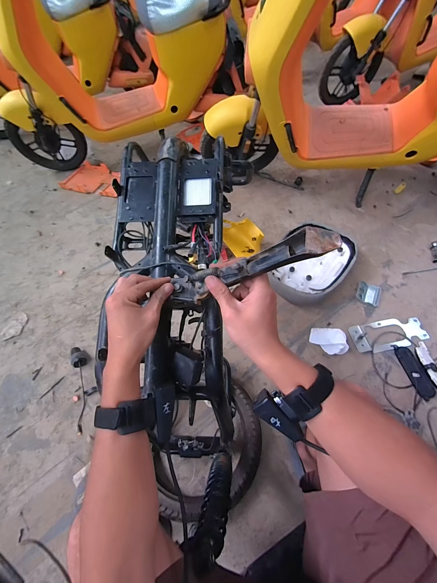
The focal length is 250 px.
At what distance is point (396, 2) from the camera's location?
49.89 inches

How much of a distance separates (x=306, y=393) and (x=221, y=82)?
5.334ft

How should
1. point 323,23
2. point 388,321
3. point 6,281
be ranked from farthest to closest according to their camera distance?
1. point 323,23
2. point 6,281
3. point 388,321

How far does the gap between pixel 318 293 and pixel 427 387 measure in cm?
40.6

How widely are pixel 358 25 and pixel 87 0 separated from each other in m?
1.48

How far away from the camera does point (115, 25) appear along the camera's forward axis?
58.93 inches

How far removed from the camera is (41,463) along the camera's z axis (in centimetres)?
72.4

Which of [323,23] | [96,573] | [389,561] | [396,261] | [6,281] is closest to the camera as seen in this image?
[96,573]

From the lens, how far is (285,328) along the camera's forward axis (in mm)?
899

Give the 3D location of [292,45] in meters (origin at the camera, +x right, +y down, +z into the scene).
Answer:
(0.197, -0.653, 0.659)

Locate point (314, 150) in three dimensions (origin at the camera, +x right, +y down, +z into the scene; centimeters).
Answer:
(40.7, -59.8, 105.4)

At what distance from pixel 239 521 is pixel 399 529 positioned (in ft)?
1.59

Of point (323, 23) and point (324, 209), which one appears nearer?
point (324, 209)

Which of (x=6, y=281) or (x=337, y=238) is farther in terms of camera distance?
(x=6, y=281)

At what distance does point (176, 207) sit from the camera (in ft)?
1.56

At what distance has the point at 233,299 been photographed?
0.32m

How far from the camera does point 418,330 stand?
2.808 feet

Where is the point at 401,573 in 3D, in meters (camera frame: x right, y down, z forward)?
(0.203, 0.312, 0.274)

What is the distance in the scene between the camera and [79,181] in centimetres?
144.1

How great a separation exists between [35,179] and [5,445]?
1454 mm

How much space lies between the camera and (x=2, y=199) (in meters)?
1.43

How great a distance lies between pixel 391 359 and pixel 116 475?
85.8 centimetres

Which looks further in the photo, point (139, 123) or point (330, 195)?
point (139, 123)
